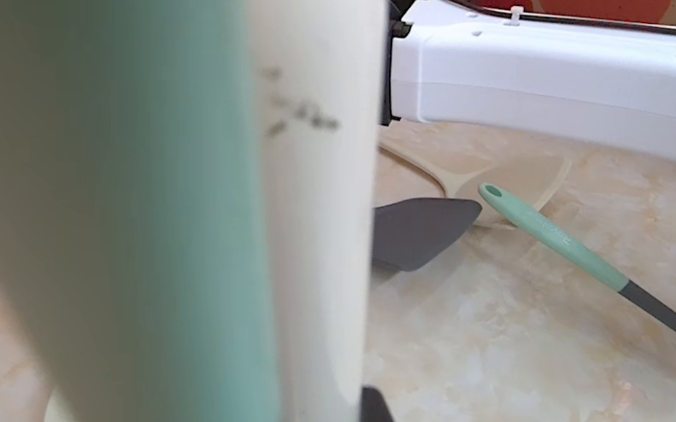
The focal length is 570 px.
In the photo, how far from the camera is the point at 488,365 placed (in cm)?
40.8

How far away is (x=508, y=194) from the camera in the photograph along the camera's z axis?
0.441 metres

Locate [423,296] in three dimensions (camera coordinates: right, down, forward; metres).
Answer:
(0.060, 0.054, 0.444)

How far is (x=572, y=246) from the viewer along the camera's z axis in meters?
0.422

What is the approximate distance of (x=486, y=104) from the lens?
10.75 inches

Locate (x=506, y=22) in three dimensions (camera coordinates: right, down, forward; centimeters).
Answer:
(8.0, -8.5, 27.1)

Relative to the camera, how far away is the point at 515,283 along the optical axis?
458 mm

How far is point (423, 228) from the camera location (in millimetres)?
447

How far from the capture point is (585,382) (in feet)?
1.322

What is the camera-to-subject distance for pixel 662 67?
0.789 ft

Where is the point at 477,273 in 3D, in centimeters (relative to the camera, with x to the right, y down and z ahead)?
(10.4, 4.0, 46.3)

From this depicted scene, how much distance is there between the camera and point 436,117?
28.3 centimetres

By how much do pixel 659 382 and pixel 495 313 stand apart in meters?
0.101
